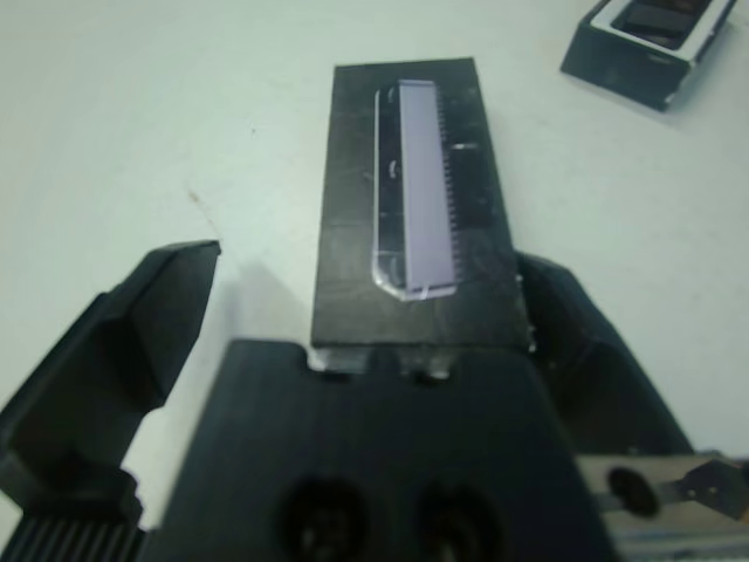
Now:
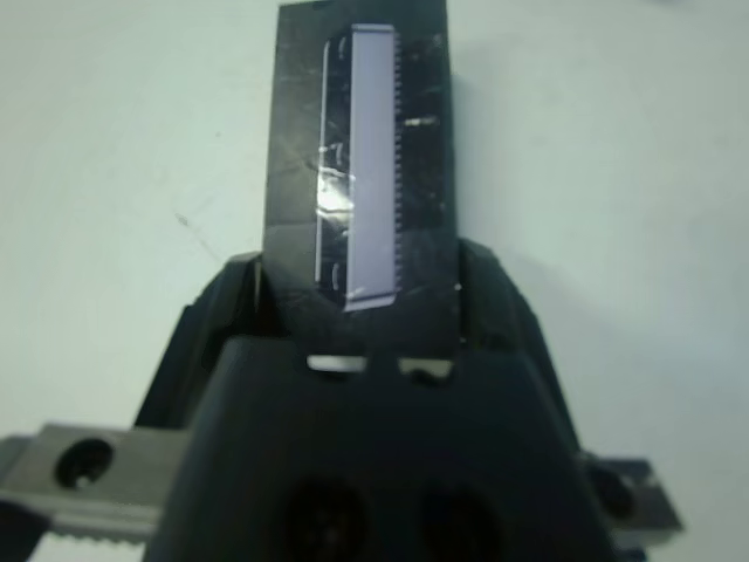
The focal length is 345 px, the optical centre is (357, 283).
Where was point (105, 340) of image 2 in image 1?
[63, 298]
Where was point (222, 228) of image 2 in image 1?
[238, 214]
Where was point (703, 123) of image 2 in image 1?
[694, 221]
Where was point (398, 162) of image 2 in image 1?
[448, 175]
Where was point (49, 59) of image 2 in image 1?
[102, 33]
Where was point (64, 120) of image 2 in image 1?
[99, 85]
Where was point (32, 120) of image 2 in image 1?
[63, 77]
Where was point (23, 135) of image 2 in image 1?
[48, 87]
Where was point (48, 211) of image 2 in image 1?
[47, 159]
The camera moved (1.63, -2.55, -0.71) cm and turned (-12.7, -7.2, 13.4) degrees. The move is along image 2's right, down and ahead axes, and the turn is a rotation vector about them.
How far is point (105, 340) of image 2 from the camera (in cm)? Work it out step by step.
In image 1: (63, 298)
Lens distortion: small
Without the rotation = (63, 298) rotated by (12.7, 7.2, -13.4) degrees = (134, 281)
Shift in y = 281 - 340 = -59 px
Pixels from centre = 281 - 283 = -2 px
Depth = (focal length * move down - pixels from centre * move ahead) / shift = (345 * (-2.55) - (-2) * (-0.71)) / (-59) = (-879.75 - 1.42) / (-59) = -881.17 / (-59) = 14.9 cm
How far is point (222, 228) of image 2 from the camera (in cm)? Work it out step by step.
In image 1: (238, 214)
Lens distortion: small
Without the rotation = (238, 214) rotated by (12.7, 7.2, -13.4) degrees = (257, 161)
Shift in y = 161 - 228 = -67 px
Pixels from centre = 161 - 283 = -122 px
Depth = (focal length * move down - pixels from centre * move ahead) / shift = (345 * (-2.55) - (-122) * (-0.71)) / (-67) = (-879.75 - 86.62) / (-67) = -966.37 / (-67) = 14.4 cm
